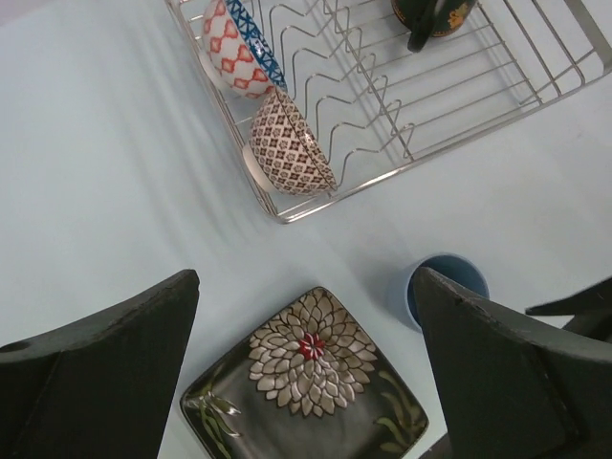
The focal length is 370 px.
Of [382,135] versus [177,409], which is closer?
[177,409]

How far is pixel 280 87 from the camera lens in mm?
377

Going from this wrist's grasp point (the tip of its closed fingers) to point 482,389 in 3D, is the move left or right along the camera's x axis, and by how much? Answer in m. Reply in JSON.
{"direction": "right", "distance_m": 0.044}

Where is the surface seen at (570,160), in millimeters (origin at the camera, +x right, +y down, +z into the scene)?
(340, -94, 482)

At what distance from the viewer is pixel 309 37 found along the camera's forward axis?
18.90 inches

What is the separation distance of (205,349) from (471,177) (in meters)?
0.378

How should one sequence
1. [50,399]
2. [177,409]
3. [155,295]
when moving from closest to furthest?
[50,399]
[155,295]
[177,409]

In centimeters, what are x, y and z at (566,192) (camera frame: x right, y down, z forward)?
(32.9, -5.1, 47.3)

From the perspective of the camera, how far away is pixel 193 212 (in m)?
0.430

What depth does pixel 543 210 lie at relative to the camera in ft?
1.529

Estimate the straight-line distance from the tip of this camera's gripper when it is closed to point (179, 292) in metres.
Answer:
0.048

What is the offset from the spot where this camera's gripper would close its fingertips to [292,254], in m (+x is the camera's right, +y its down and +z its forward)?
(-0.018, 0.008, 0.281)

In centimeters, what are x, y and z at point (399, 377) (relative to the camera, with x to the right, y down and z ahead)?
(9.5, 15.2, 39.2)

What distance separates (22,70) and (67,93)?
2.40 inches

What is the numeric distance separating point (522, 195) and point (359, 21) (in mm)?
310

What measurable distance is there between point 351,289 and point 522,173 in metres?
0.268

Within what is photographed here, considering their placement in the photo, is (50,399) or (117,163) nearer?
(50,399)

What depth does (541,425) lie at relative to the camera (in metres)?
0.068

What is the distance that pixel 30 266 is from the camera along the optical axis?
1.326ft

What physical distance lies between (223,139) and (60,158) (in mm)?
187

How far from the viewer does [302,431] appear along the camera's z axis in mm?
389

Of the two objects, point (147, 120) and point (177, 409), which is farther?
point (147, 120)

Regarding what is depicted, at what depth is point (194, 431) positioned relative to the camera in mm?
365

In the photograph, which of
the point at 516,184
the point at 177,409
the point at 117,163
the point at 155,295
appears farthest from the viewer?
the point at 516,184

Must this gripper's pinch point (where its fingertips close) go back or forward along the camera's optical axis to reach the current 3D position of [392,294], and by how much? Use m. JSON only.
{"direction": "forward", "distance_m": 0.257}

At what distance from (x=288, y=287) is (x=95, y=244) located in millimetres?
221

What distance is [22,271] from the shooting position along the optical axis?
40.3 cm
